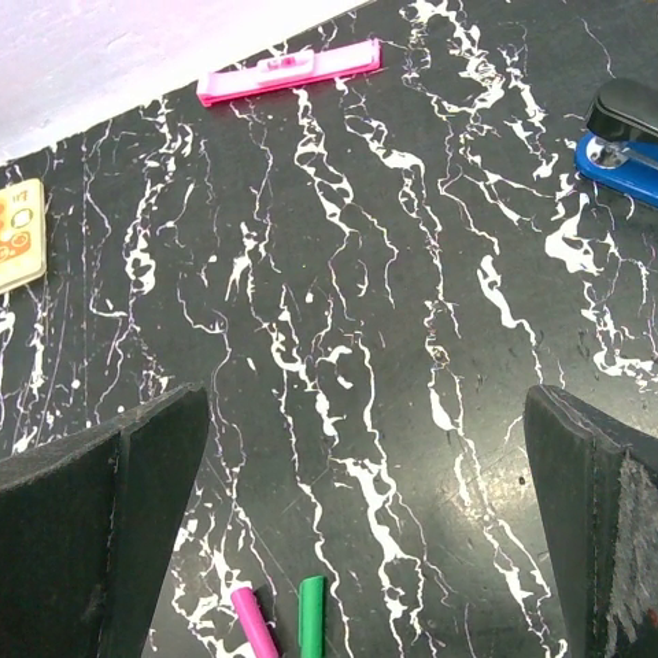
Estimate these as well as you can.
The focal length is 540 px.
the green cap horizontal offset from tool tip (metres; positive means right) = -0.036
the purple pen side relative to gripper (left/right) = left
